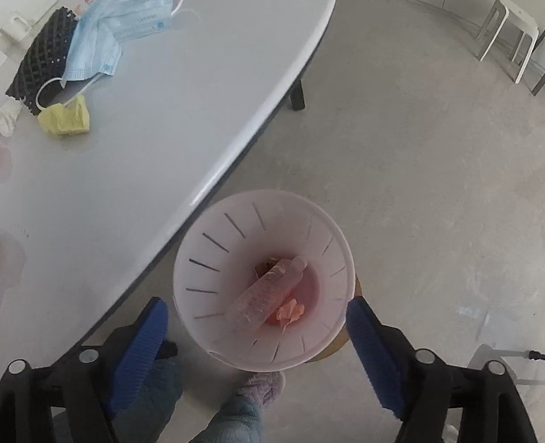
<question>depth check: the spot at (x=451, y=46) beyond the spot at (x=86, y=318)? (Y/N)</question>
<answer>Y</answer>
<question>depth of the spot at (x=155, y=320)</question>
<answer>about 93 mm</answer>
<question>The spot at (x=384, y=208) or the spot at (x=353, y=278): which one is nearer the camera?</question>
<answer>the spot at (x=353, y=278)</answer>
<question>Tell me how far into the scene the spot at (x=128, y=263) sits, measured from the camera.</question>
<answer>about 149 mm</answer>
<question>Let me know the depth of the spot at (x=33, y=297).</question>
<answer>about 153 mm</answer>
